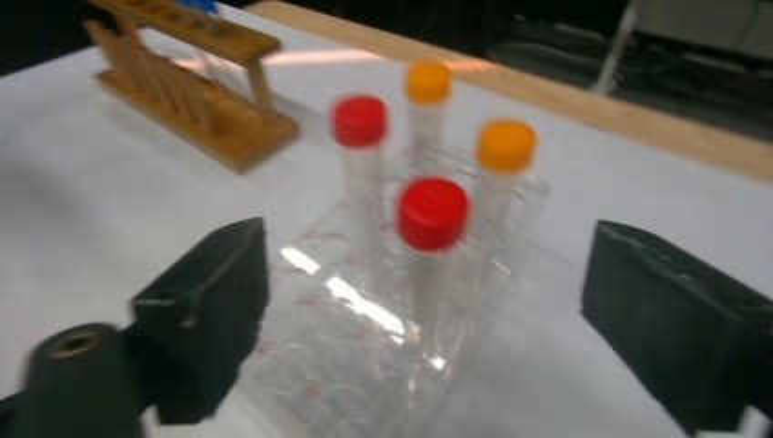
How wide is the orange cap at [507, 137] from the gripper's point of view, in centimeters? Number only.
1.9
